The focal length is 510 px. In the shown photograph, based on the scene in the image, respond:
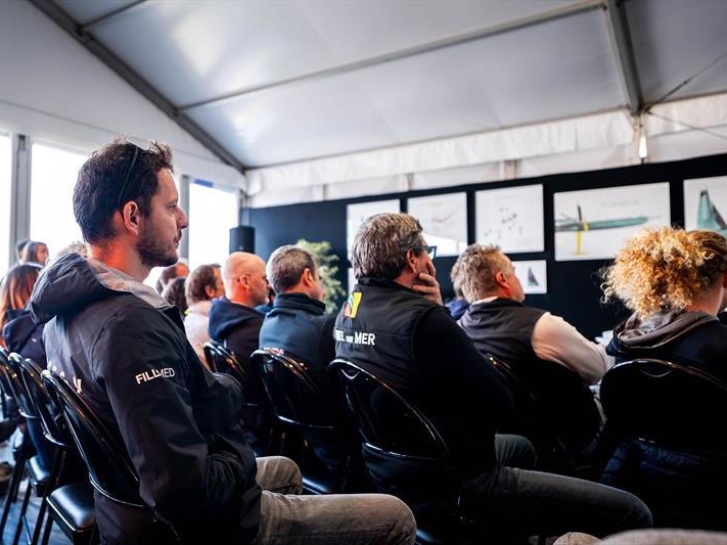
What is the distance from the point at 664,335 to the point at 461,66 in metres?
4.49

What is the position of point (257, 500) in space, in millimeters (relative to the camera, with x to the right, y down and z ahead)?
(-219, 469, 1051)

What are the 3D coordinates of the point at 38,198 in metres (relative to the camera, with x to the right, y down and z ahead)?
(-3.62, -0.82, 5.64)

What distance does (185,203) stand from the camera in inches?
283

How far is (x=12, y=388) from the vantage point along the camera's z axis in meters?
1.94

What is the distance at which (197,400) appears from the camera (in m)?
1.05

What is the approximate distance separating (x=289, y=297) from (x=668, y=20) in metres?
4.31

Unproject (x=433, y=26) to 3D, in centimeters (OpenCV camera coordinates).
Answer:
(67, -239, 499)

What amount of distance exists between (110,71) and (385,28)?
3494 millimetres

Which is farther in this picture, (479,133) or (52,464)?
(479,133)

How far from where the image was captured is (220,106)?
664 centimetres

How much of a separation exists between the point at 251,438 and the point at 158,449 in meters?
1.51

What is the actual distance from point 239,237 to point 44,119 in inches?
107

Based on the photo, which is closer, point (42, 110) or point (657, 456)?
point (657, 456)

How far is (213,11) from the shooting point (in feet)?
17.2

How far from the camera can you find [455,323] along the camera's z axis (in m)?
1.39

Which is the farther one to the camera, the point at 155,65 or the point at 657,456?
the point at 155,65

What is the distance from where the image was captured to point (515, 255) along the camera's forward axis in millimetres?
5949

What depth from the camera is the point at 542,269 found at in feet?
19.0

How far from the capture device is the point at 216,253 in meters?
7.85

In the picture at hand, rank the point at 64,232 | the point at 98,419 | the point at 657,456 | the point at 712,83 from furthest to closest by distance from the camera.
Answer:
the point at 64,232 > the point at 712,83 > the point at 657,456 > the point at 98,419

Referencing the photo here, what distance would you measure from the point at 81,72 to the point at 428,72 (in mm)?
4008

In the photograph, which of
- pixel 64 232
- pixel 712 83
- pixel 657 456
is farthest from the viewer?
pixel 64 232
